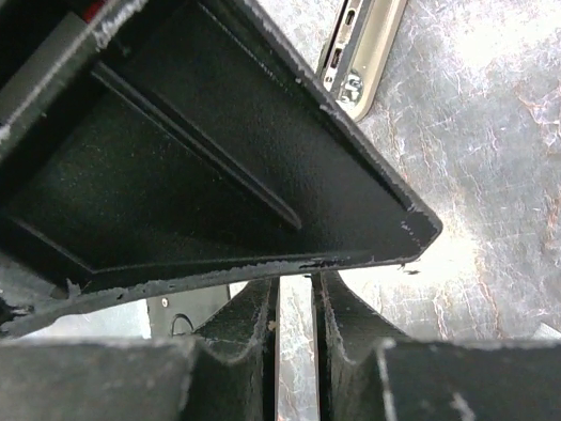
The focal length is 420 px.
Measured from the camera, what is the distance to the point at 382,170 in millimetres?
88

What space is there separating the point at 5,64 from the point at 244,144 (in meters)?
0.045

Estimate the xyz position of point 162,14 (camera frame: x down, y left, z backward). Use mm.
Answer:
(-30, 18, -65)

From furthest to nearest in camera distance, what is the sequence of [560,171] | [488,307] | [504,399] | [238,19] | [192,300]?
[192,300] → [488,307] → [560,171] → [238,19] → [504,399]

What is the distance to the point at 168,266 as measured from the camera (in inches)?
3.34

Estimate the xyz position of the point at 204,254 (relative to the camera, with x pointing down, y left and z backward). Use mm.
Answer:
(9, 16, -87)

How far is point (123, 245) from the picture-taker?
0.081 metres

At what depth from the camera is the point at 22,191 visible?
7.2cm

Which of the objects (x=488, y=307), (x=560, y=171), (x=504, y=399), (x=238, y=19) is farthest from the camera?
(x=488, y=307)

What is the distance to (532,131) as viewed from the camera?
21.2 centimetres

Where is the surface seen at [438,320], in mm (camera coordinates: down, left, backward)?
(67, -97, -251)

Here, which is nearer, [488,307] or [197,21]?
[197,21]

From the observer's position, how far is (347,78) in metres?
0.257

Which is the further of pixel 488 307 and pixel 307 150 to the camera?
pixel 488 307

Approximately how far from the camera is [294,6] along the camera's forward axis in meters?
0.295

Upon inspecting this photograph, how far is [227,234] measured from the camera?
0.086 metres

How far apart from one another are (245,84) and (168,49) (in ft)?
0.046

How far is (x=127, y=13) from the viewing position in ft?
0.196

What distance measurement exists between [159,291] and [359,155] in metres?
0.049

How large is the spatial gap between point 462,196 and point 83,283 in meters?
0.213

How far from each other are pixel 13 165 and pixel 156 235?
2.7 centimetres
